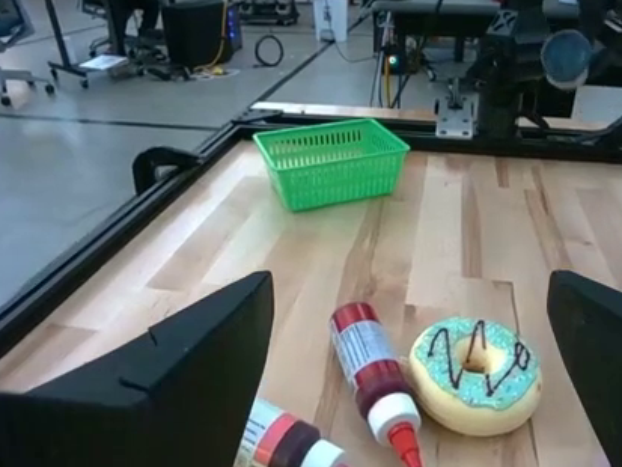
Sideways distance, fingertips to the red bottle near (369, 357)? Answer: Something like 1.1 centimeters left.
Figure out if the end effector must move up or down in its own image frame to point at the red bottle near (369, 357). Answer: Go down.
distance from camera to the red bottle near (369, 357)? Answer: 29.7 centimeters, roughly.
